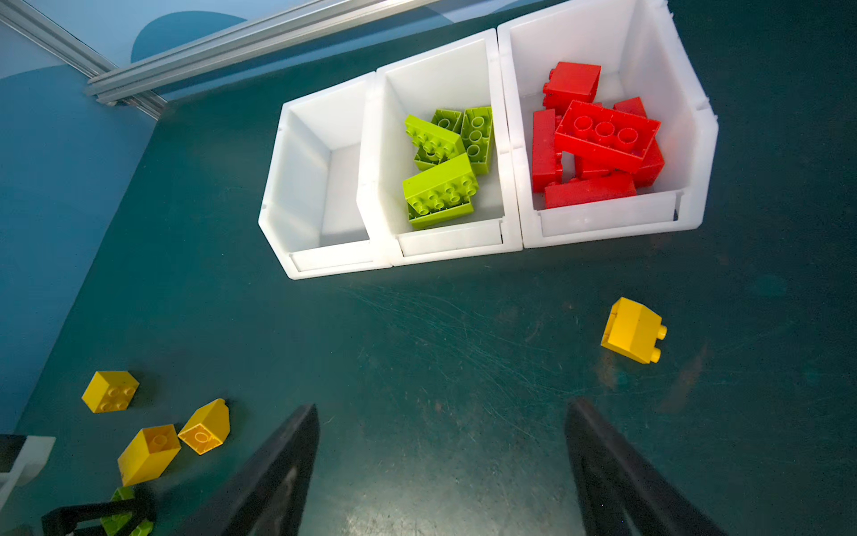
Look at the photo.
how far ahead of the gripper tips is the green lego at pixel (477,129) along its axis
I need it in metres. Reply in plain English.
0.268 m forward.
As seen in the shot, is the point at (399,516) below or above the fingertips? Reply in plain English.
The point at (399,516) appears below the fingertips in the shot.
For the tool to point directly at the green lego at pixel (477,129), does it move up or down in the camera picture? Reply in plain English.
Up, in the camera frame.
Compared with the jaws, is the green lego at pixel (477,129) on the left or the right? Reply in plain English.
Right, I think.
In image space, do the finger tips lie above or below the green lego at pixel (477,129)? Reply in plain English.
The finger tips appear below the green lego at pixel (477,129) in the frame.
